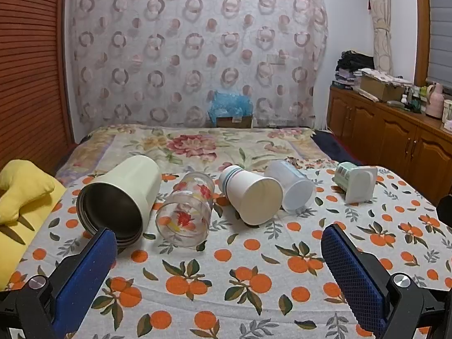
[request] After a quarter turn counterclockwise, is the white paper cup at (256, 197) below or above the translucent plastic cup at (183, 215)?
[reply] above
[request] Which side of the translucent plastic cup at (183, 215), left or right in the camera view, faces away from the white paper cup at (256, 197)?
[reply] left
